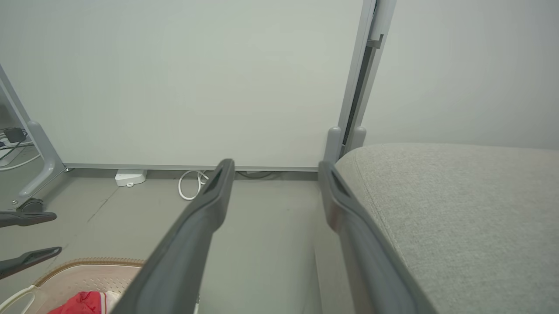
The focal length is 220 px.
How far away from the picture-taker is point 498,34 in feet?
1.663

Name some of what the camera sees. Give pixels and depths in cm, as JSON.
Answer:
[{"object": "seat", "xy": [458, 209], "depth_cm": 23.3}]

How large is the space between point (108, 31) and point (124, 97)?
16.9 centimetres

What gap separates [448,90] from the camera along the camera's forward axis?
595mm

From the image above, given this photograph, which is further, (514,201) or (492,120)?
(492,120)

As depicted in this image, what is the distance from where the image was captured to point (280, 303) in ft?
1.544

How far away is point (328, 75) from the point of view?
1.881 ft

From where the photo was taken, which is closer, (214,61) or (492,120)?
(214,61)

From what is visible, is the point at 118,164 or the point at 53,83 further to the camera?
the point at 118,164

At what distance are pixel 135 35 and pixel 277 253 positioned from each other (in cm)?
66.4

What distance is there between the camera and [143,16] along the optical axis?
0.487 meters

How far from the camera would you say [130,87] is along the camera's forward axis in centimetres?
57.9

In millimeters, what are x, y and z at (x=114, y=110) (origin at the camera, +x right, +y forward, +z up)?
(-483, 616, 134)

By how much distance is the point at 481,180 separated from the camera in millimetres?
270

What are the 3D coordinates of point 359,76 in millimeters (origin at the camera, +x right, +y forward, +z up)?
(225, 585, 220)

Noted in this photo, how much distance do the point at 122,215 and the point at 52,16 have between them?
557mm

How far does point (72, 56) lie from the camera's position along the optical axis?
1.735 feet

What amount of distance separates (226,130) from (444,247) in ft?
1.923
